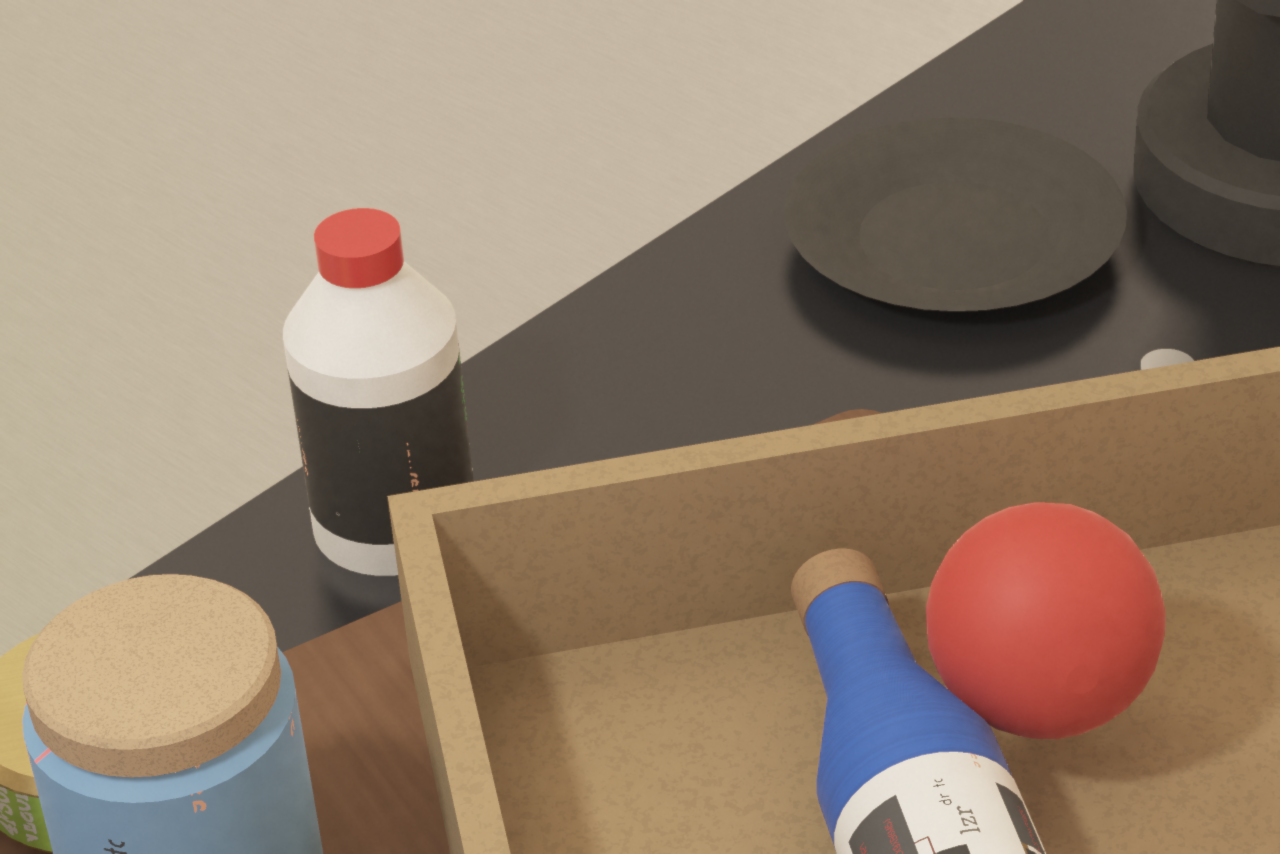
Q1. camera distance: the spot at pixel (1013,479) less than the jar at (167,725)?
A: Yes
B: No
A1. B

Q2. does the bottle at (898,732) sit further than 2000 mm away from the lens
A: Yes
B: No
A2. B

Q3. Next, the distance between the spot at pixel (1013,479) and the bottle at (898,732).
A: 148 mm
B: 540 mm
C: 283 mm
D: 77 mm
A3. A

Q4. Could you check which is nearer to the camera, the spot at pixel (480,202) or the spot at pixel (228,579)?
A: the spot at pixel (480,202)
B: the spot at pixel (228,579)
A4. B

Q5. 470 mm — is the spot at pixel (572,670) closer than that to the camera?
A: No
B: Yes
A5. A

